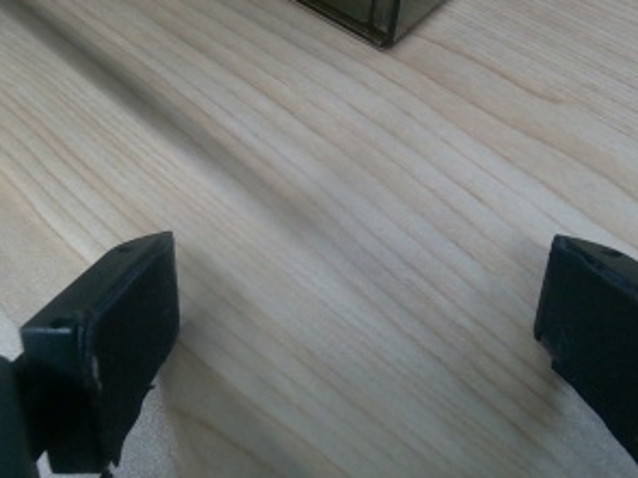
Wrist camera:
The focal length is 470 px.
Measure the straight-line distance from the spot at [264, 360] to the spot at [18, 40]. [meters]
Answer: Looks like 0.129 meters.
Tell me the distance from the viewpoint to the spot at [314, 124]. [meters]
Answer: It's 0.129 meters away.
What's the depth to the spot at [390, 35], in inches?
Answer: The depth is 5.4 inches.
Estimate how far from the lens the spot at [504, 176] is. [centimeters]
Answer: Looks like 12.2 centimeters.
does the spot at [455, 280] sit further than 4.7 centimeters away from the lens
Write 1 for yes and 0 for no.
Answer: 1
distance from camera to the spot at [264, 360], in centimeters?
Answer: Estimated at 9.9 centimeters.
